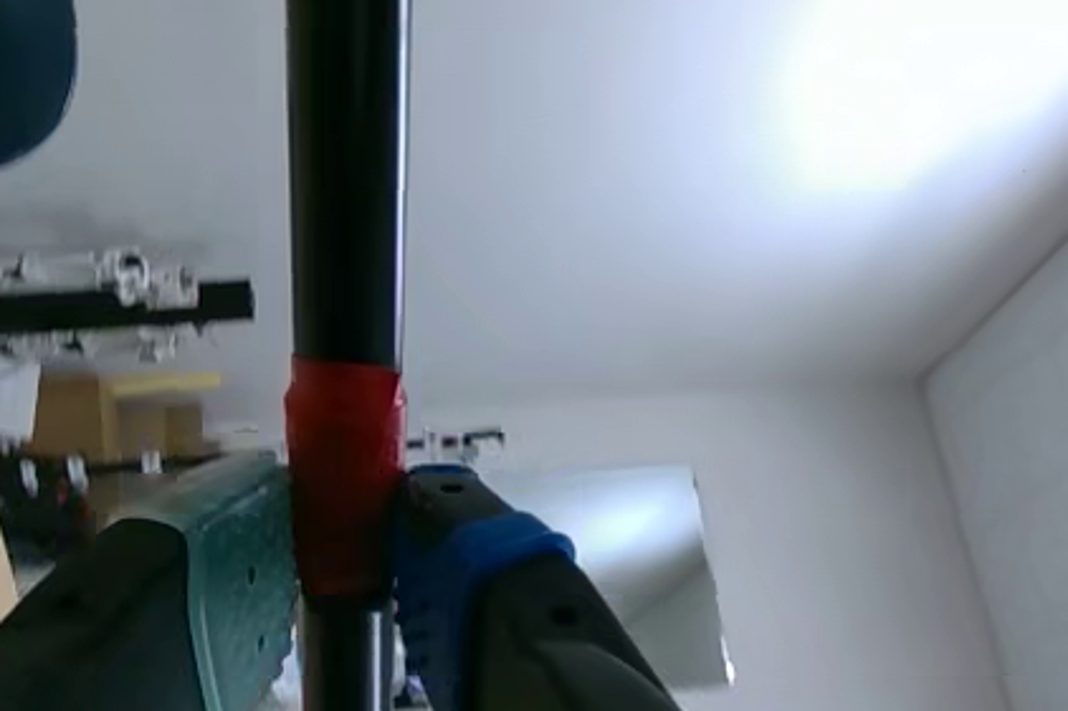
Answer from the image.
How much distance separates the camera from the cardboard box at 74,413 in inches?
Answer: around 91.7 in
